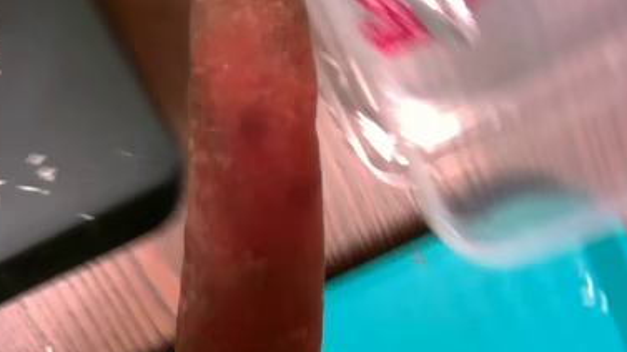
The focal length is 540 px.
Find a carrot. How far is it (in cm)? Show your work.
Position in the image: (250, 308)
Endpoints: (189, 188), (320, 194)
Apparent size = √((320 − 189)² + (194 − 188)²) = 131 px
True size ≈ 2.0 cm
Depth = focal length × true size / apparent size = 540 × 2.0 / 131 = 8.2 cm
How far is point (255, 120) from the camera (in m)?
0.08
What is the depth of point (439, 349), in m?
0.28
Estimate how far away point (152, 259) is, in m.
0.27
